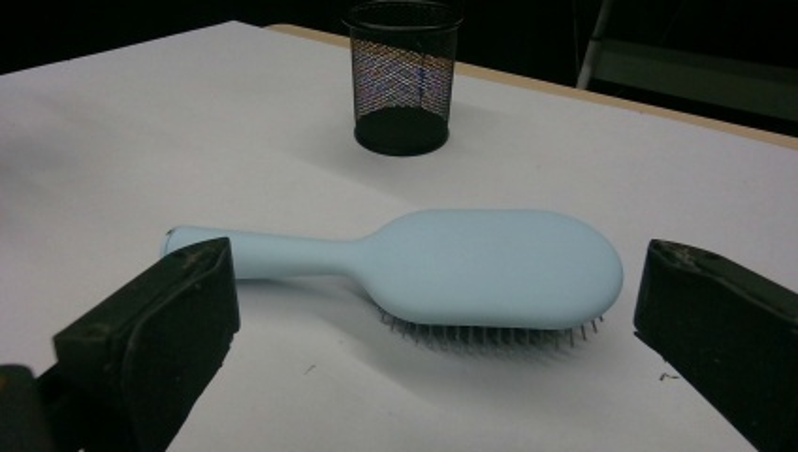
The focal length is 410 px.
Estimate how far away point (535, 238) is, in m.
0.185
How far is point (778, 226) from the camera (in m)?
0.266
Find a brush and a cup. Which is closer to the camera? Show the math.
Brush: at (452, 262), depth ≈ 17.9 cm
Cup: at (403, 76), depth ≈ 29.0 cm
Comparison: 17.9 < 29.0
Answer: brush
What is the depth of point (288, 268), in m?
0.203
